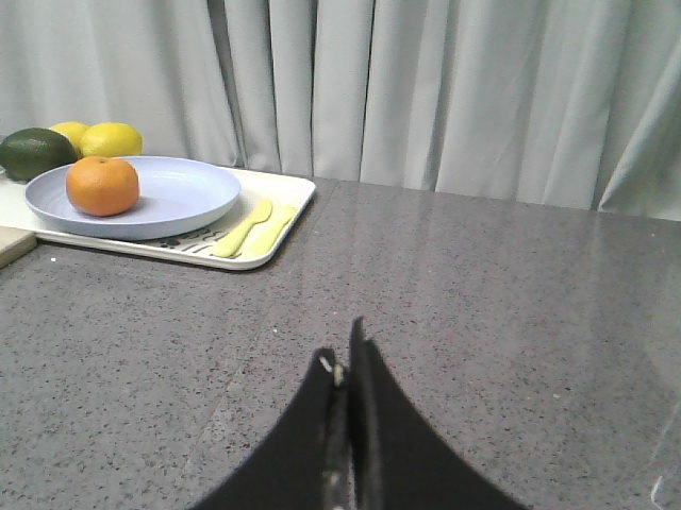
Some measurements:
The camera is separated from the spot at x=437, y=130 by 737 millimeters.
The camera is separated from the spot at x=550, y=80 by 686 millimeters.
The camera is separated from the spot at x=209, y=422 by 324 millimeters.
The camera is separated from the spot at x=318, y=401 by 88 millimeters.
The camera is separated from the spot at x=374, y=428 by 80 millimeters.
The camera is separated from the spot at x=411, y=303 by 473 millimeters.
